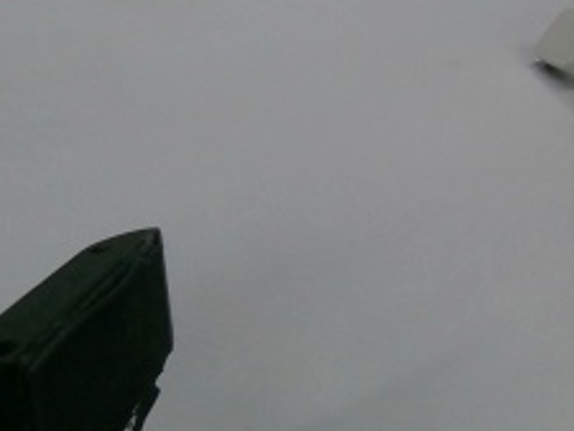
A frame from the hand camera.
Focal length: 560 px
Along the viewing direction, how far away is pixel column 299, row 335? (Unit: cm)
18.9 cm.
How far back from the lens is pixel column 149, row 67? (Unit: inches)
12.6 in.
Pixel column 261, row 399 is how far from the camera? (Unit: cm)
17.2 cm.
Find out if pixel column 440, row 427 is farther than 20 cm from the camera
No.
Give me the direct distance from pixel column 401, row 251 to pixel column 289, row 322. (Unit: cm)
5.6 cm.
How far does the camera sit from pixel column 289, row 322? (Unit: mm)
192 mm.
